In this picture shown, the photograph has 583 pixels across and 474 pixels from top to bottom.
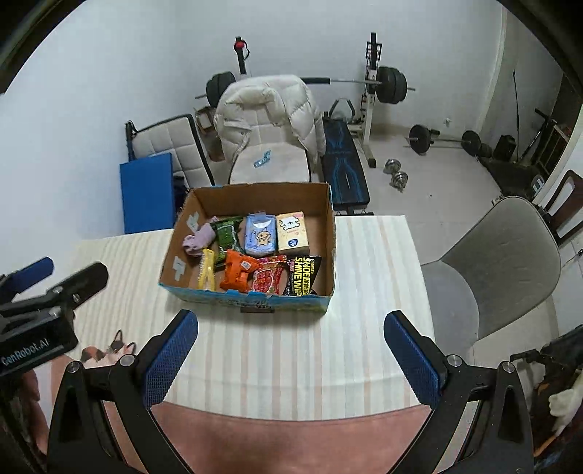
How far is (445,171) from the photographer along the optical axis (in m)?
1.532

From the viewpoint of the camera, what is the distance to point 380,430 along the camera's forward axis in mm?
278

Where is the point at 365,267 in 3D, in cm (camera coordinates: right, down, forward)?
(15.0, 4.4, 45.1)

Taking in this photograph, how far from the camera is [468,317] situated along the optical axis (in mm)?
593

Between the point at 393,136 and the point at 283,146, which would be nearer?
the point at 283,146

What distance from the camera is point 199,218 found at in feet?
1.650

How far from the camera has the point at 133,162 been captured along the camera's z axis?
2.595 ft

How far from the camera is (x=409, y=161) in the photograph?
5.256 ft

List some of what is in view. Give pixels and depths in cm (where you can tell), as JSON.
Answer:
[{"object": "grey chair", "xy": [502, 255]}, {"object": "black wipes", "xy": [302, 275], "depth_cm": 41.2}]

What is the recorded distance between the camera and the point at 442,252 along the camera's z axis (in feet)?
3.827

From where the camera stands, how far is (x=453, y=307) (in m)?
0.622

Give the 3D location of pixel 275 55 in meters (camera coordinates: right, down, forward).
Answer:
(-0.131, -1.418, 1.229)

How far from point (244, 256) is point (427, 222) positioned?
1.307 meters

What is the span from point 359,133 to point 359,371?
185.1cm

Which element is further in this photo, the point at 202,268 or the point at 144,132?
the point at 144,132

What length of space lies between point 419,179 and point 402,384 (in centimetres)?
160.4

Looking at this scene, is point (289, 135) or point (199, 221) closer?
point (199, 221)

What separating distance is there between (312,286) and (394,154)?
5.564 ft
